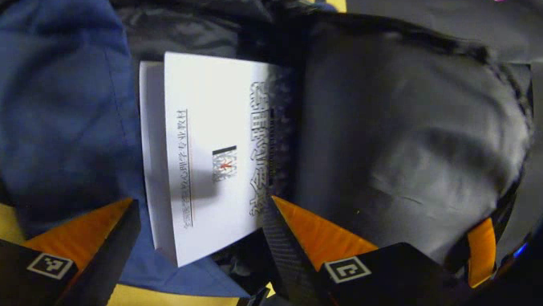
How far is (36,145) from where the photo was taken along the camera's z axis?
0.325 feet

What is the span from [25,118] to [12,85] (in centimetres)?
2.3

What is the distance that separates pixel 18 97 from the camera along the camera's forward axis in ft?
0.27

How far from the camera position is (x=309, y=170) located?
0.773 ft

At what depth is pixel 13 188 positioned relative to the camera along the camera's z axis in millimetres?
90

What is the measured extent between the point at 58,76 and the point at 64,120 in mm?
30

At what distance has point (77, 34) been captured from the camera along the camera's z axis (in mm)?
99

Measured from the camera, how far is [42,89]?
0.309 ft

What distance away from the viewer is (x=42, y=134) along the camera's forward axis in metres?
0.10

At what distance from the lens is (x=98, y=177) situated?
0.443 ft

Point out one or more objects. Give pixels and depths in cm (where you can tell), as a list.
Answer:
- blue schoolbag (51, 115): 10.3 cm
- white book (212, 156)

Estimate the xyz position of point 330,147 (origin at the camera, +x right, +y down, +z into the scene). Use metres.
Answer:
(0.051, -0.004, 0.219)

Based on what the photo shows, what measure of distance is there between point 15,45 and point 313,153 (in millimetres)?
243

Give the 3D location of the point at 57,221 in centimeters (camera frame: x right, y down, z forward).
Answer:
(-12.8, 6.0, 11.5)

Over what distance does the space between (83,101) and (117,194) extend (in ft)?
0.24
